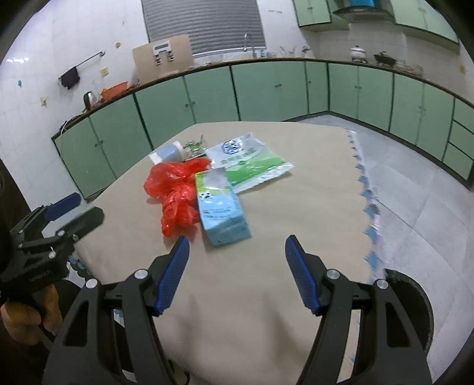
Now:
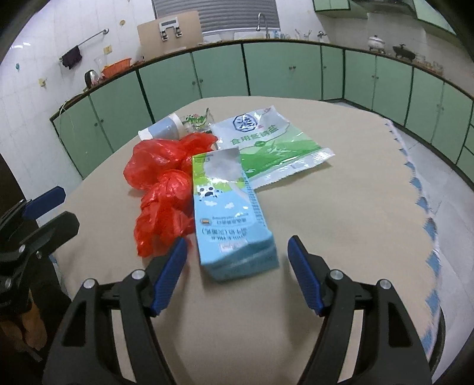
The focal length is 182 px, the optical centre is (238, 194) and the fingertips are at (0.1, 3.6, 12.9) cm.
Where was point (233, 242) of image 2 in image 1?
[222, 219]
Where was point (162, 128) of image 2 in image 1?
[168, 153]
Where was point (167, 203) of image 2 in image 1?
[182, 202]
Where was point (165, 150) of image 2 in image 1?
[175, 170]
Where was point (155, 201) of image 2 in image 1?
[174, 201]
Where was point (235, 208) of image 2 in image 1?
[223, 204]
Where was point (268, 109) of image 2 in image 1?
[249, 135]
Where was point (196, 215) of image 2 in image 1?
[200, 209]
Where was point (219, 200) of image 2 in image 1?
[214, 200]
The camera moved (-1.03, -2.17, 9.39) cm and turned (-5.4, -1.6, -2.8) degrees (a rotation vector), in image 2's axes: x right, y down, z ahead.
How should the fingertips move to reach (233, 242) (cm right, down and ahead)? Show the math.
Match in image 1: (222, 219)
Lens distortion: small
Corrected for the turn = (222, 219) rotated by (5.4, 1.6, 2.8) degrees = (226, 201)
Disparity in y = 201 − 242 = -41 px
Pixels from centre = 201 − 194 = 7 px
Depth = (focal length × move down − pixels from centre × move ahead) ÷ disparity = (182 × (-2.17) − 7 × 9.39) ÷ (-41) = (-394.94 − 65.73) ÷ (-41) = -460.67 ÷ (-41) = 11.2 cm
Right of the camera = (x − centre x) × depth ÷ focal length = (233 − 238) × 11.2 ÷ 182 = -0.3 cm
Down from the camera = (y − centre y) × depth ÷ focal length = (242 − 194) × 11.2 ÷ 182 = 3.0 cm
From the fingertips = (right, down, depth) − fingertips = (-0.3, 3.0, 11.2) − (0.1, 3.6, 12.9) = (-0.4, -0.6, -1.7) cm
If I closed now, would that point be between the fingertips? maybe
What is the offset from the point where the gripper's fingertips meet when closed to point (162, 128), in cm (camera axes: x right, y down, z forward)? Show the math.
Match in image 1: (168, 153)
Lens distortion: too large to triangulate
Estimated depth ≈ 26.6 cm
Right of the camera ≈ -12.5 cm
Down from the camera ≈ -10.7 cm
From the fingertips = (right, down, depth) − fingertips = (-12.5, -10.7, 26.6) − (0.1, 3.6, 12.9) = (-12.6, -14.3, 13.7) cm
If I closed now, would that point be between the fingertips? no
